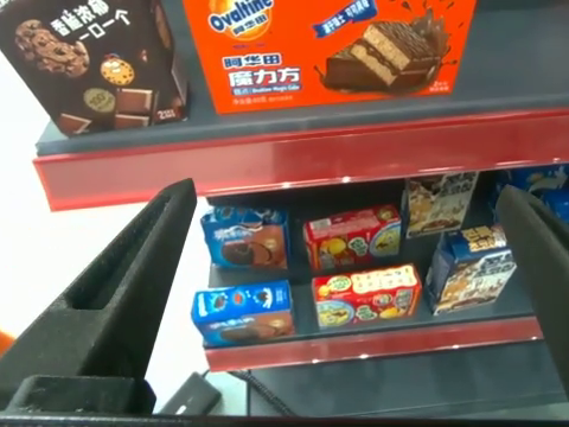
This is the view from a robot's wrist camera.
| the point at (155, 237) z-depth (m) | 0.10 |
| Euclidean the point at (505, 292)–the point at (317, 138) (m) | 0.47 |
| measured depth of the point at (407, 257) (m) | 0.65 |
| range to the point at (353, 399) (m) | 0.90 |
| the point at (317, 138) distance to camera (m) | 0.27 |
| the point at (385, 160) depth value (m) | 0.28 |
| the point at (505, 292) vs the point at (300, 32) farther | point at (505, 292) |
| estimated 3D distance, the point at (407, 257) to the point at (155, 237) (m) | 0.61 |
